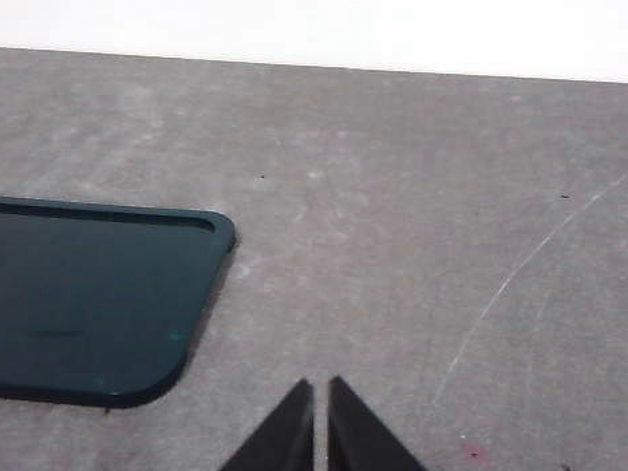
Point x=522, y=349 lies at roughly 30 centimeters from the camera.
The range from the camera to point x=280, y=36 is 68 centimeters.
From where the picture was taken, point x=450, y=43 is about 66 centimeters away.
Looking through the camera, point x=323, y=410 is about 27 centimeters away.
In camera coordinates, point x=23, y=412 has a depth of 26 centimeters.
